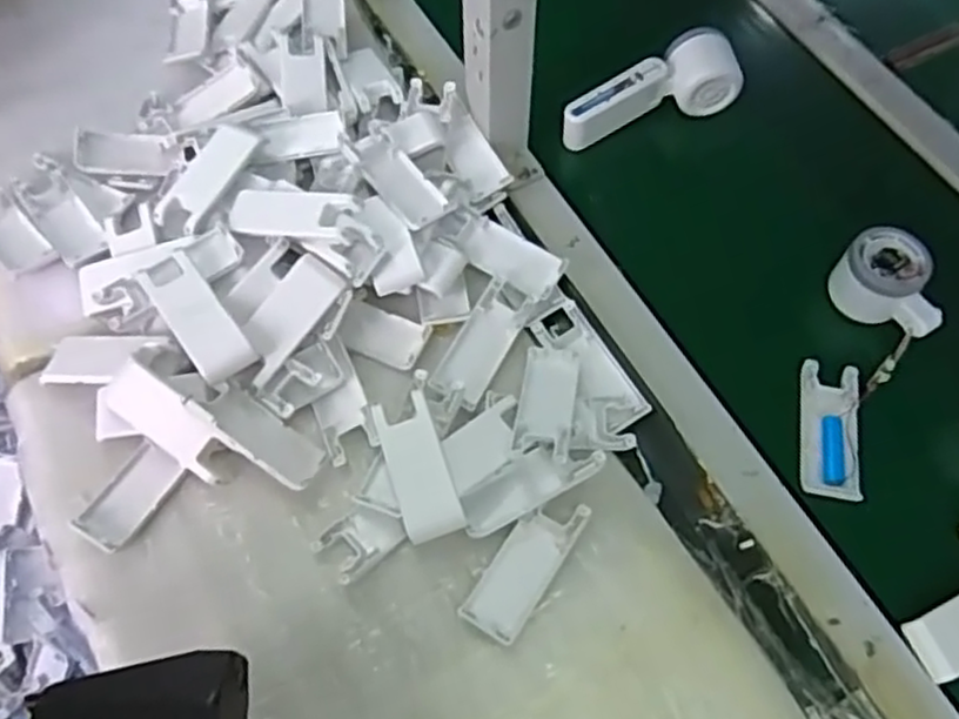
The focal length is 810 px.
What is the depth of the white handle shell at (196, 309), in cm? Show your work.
Edge pixels: (158, 262), (235, 373)
True span ≈ 9.6 cm
Span in the image = sqrt((235 - 158)^2 + (373 - 262)^2) = 135 px
Depth = focal length * true span / span in the image = 810 * 9.6 / 135 = 57.6 cm
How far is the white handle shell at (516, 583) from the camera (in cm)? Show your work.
Edge pixels: (582, 504), (492, 638)
True span ≈ 10.5 cm
Span in the image = sqrt((582 - 492)^2 + (638 - 504)^2) = 161 px
Depth = focal length * true span / span in the image = 810 * 10.5 / 161 = 52.8 cm
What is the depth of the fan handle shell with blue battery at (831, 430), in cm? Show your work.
Edge pixels: (849, 365), (849, 502)
True span ≈ 9.9 cm
Span in the image = 502 - 365 = 137 px
Depth = focal length * true span / span in the image = 810 * 9.9 / 137 = 58.5 cm
